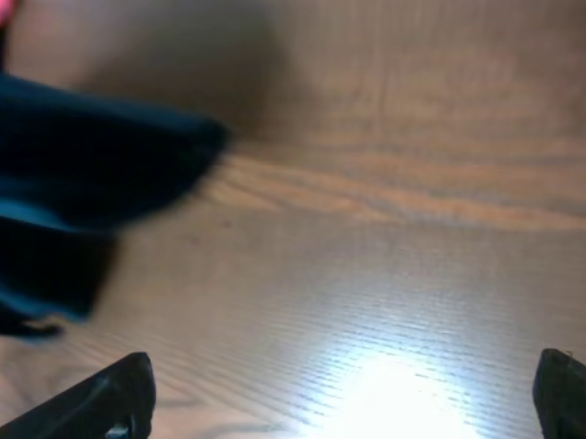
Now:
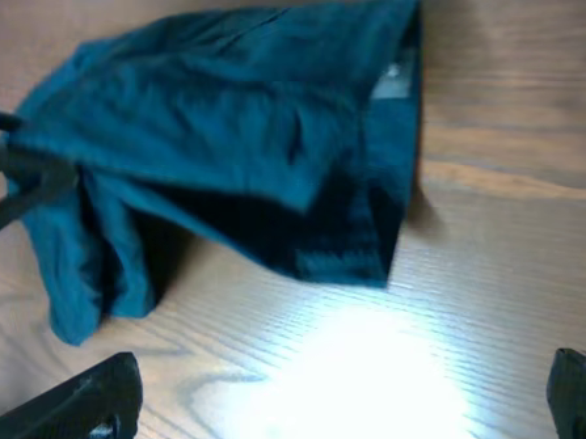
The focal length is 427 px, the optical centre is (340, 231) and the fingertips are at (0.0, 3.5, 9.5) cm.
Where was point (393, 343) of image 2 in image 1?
[410, 388]
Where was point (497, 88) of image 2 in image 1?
[498, 121]
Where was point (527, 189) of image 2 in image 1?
[538, 222]
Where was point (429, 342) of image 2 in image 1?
[446, 386]
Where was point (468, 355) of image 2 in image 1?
[488, 399]
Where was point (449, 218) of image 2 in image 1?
[457, 255]
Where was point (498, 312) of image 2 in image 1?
[516, 352]
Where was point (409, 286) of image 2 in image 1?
[422, 327]
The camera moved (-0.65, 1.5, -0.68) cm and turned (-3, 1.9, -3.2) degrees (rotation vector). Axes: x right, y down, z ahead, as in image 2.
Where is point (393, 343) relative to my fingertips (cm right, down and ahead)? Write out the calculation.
In image 1: (410, 388)
Lens distortion: small
With the camera's turn undone = (410, 388) rotated by (3, -1.9, 3.2) degrees = (386, 366)
Shift in y = 366 - 343 = 23 px
Pixels from centre = 366 - 231 = 135 px
Depth = (focal length · move down - pixels from centre · move ahead) / shift = (427 · 1.5 - 135 · (-0.68)) / 23 = (640.5 - (-91.8)) / 23 = 732.3 / 23 = 31.8 cm
Right of the camera = (x - centre x) · depth / focal length = (393 - 340) · 31.8 / 427 = 3.9 cm
Down from the camera = (y - centre y) · depth / focal length = (343 - 231) · 31.8 / 427 = 8.3 cm
From the fingertips = (right, down, depth) - fingertips = (3.9, 8.3, 31.8) - (0.0, 3.5, 9.5) = (3.9, 4.8, 22.3) cm
If I closed now, would that point be between the fingertips? no
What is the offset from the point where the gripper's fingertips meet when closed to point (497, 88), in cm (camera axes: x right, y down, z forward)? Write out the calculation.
In image 1: (498, 121)
Lens distortion: small
With the camera's turn undone = (498, 121) rotated by (3, -1.9, 3.2) degrees = (491, 107)
Shift in y = 107 - 88 = 19 px
Pixels from centre = 107 - 231 = -124 px
Depth = (focal length · move down - pixels from centre · move ahead) / shift = (427 · 1.5 - (-124) · (-0.68)) / 19 = (640.5 - 84.32) / 19 = 556.18 / 19 = 29.3 cm
Right of the camera = (x - centre x) · depth / focal length = (497 - 340) · 29.3 / 427 = 10.8 cm
Down from the camera = (y - centre y) · depth / focal length = (88 - 231) · 29.3 / 427 = -9.8 cm
From the fingertips = (right, down, depth) - fingertips = (10.8, -9.8, 29.3) - (0.0, 3.5, 9.5) = (10.8, -13.3, 19.8) cm
If I closed now, would that point be between the fingertips? no
